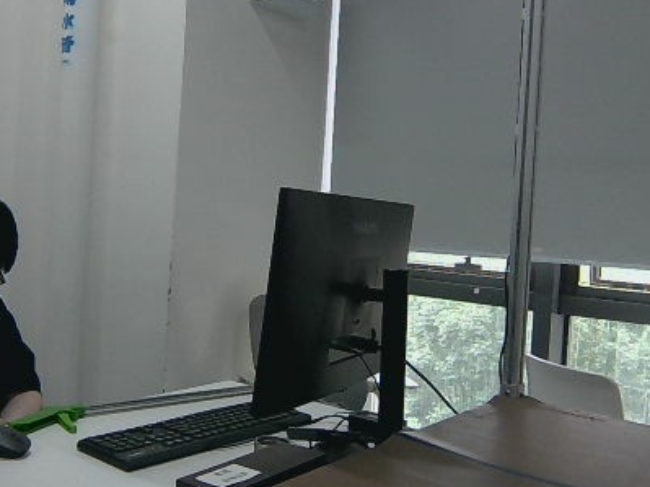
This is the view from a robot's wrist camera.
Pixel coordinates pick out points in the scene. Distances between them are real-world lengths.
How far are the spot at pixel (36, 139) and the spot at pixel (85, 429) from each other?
5 ft
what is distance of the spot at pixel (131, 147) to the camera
8 ft
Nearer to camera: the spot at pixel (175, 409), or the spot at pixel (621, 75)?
the spot at pixel (175, 409)
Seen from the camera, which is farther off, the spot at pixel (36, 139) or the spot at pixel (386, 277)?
the spot at pixel (36, 139)
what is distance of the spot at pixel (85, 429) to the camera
4 ft
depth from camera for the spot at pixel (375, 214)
4 ft
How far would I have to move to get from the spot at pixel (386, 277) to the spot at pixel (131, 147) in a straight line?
5 ft
